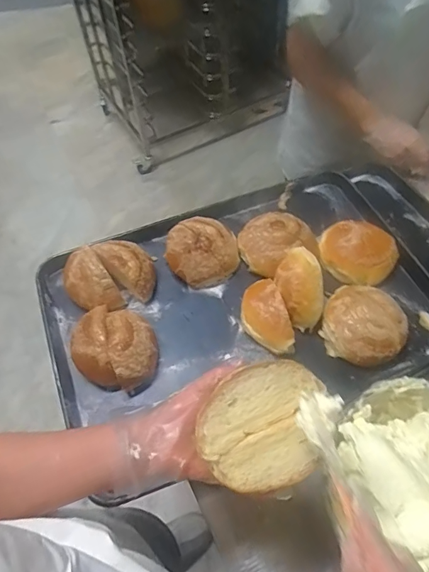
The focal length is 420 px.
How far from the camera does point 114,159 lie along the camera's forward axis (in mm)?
2086

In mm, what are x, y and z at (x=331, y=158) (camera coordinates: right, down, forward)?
(271, -299, 950)

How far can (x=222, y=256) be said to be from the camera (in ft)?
2.25

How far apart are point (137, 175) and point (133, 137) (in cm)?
20.1

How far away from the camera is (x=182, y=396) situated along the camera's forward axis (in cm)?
42.5

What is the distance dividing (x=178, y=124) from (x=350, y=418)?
173.7cm

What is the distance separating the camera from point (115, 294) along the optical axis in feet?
2.15

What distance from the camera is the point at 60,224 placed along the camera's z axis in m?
1.87

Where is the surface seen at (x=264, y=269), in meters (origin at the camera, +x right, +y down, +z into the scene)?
(0.085, -0.029, 0.699)

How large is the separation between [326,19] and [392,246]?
46.9cm

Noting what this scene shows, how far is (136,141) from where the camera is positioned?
2.06 m

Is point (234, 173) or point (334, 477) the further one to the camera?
point (234, 173)

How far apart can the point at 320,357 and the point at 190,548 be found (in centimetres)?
81.5

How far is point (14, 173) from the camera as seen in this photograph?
2006mm

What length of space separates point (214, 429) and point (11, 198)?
6.288ft

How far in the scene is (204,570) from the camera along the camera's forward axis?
122.3cm

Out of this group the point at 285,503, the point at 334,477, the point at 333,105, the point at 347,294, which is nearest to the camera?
the point at 334,477

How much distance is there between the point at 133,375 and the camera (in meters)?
0.59

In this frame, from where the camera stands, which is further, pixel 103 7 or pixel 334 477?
pixel 103 7

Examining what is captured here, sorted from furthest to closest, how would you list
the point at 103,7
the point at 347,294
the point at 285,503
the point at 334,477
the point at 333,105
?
the point at 103,7 > the point at 333,105 > the point at 347,294 > the point at 285,503 > the point at 334,477

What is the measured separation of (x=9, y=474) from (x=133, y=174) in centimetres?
185.4

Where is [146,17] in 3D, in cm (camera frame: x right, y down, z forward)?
(-25.0, -99.4, 149.4)
